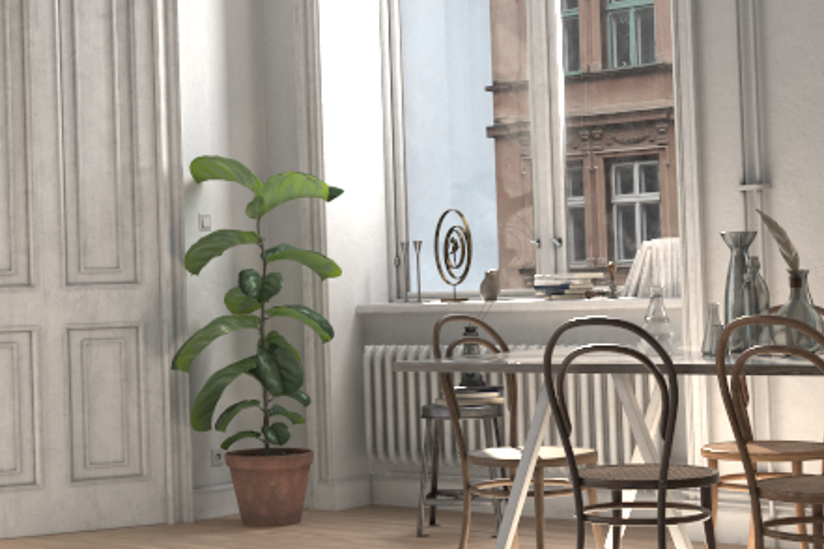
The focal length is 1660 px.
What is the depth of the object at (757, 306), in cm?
513.1
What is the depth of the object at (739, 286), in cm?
528.1
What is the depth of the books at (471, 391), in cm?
688.7
